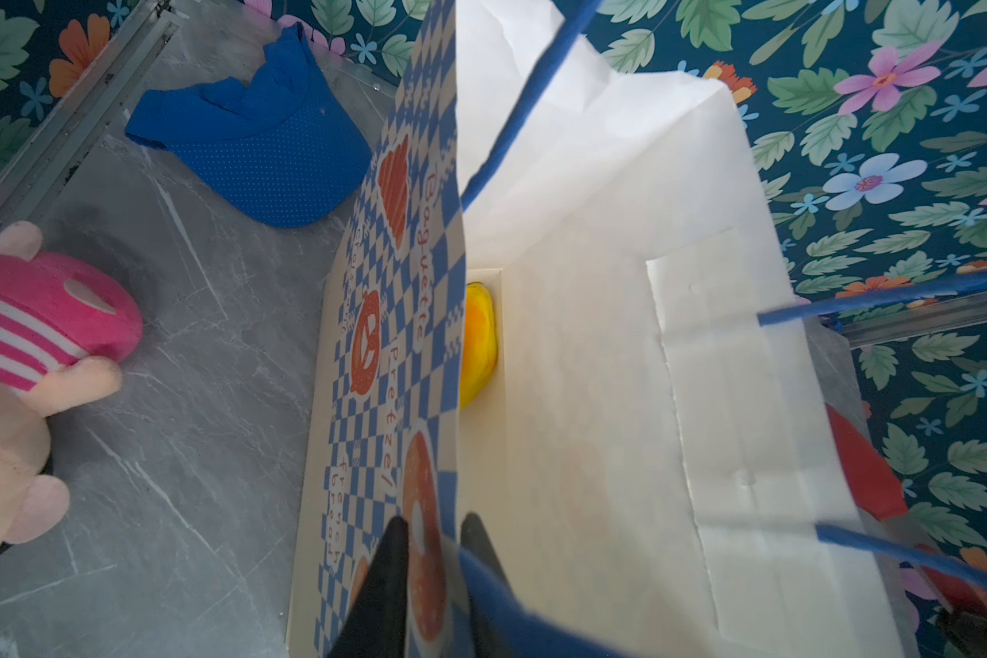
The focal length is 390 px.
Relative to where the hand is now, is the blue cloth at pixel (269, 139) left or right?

Left.

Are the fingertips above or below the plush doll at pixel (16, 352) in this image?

In the image, the fingertips are below the plush doll at pixel (16, 352).

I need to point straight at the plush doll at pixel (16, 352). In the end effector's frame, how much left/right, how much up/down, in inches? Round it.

Left 9 inches / down 1 inch.

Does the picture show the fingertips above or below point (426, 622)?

In the picture, the fingertips are above point (426, 622).

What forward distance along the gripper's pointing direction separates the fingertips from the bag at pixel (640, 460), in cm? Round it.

7 centimetres.

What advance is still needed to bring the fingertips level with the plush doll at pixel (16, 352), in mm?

129 millimetres.

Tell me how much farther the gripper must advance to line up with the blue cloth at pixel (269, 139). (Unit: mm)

318 millimetres.

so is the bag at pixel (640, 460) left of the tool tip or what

No.

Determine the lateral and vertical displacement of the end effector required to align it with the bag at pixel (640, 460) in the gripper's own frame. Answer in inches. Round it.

You'd move 4 inches right and 2 inches down.

